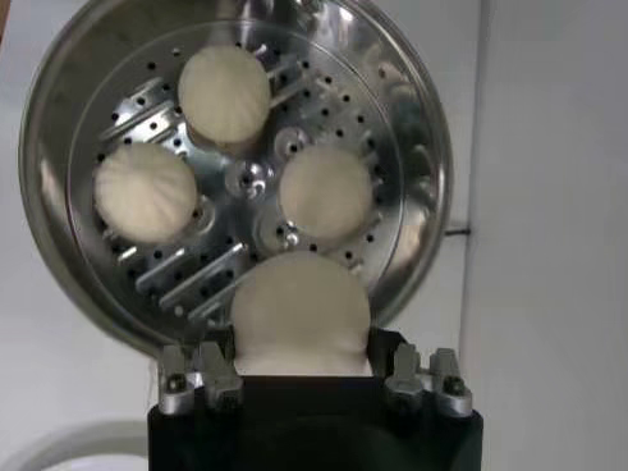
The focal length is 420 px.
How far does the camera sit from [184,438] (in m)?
0.127

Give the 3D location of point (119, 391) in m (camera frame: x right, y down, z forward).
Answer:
(-0.212, 0.169, 0.438)

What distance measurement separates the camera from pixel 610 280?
35.9 cm

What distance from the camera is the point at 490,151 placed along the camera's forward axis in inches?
21.57

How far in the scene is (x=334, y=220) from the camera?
329 mm

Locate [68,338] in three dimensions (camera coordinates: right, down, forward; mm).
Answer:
(-267, 112, 433)

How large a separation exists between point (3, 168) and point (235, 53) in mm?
317

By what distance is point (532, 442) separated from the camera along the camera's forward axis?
1.335ft

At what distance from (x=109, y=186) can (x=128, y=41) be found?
12.8 centimetres

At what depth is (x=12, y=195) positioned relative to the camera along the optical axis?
438 millimetres

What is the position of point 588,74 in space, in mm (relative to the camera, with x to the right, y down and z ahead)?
(260, -153, 418)

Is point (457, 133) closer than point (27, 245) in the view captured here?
No

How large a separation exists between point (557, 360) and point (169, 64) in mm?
435

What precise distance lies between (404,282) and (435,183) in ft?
0.248

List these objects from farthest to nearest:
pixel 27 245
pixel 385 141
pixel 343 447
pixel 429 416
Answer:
pixel 27 245
pixel 385 141
pixel 429 416
pixel 343 447

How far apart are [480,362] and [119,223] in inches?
16.59

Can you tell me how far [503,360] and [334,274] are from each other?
32.2 cm

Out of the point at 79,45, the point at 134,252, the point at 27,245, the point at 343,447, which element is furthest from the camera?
the point at 27,245

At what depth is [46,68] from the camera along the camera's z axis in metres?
0.263

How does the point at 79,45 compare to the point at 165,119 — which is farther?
the point at 165,119

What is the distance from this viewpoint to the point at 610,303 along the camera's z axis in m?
0.356

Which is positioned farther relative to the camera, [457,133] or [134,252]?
[457,133]

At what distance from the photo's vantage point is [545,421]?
39.8cm
